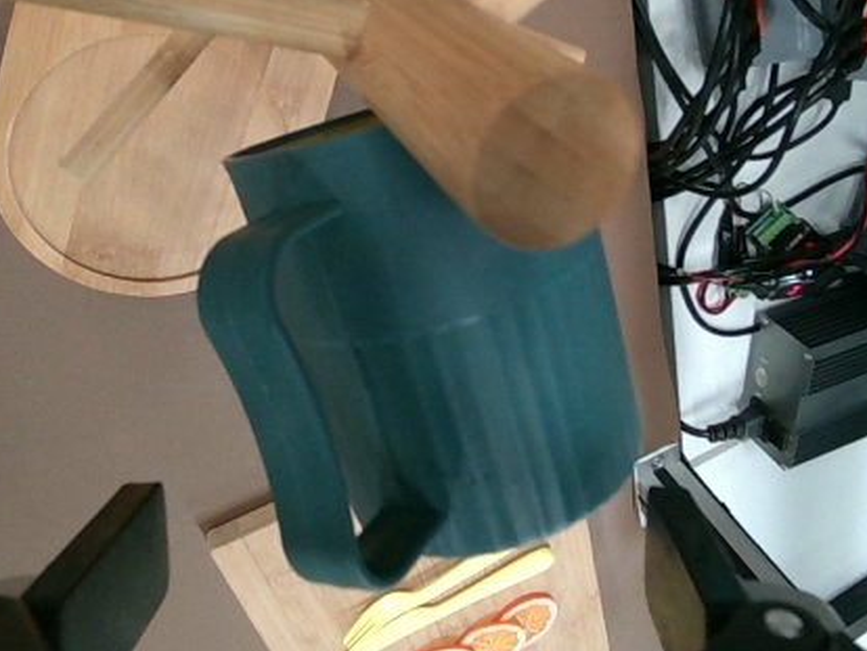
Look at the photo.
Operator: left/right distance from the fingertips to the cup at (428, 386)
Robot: 5 mm to the right
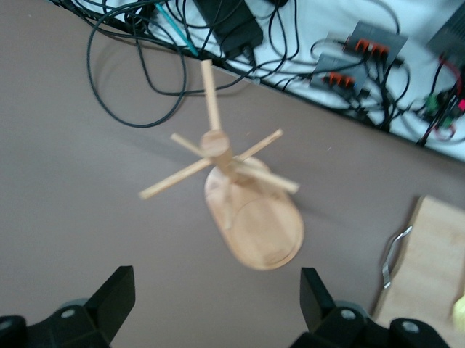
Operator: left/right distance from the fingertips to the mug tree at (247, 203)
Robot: 33 mm to the right
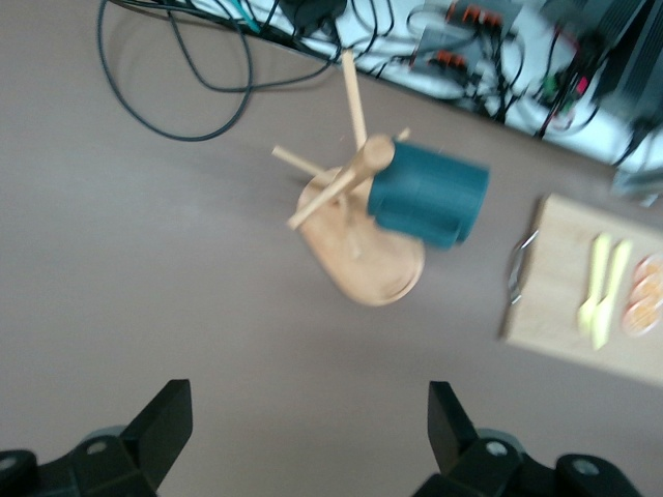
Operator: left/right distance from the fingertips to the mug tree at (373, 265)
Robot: 67 mm to the right
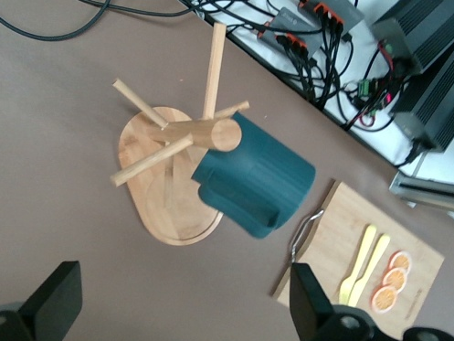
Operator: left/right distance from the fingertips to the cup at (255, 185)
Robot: 53 mm to the right
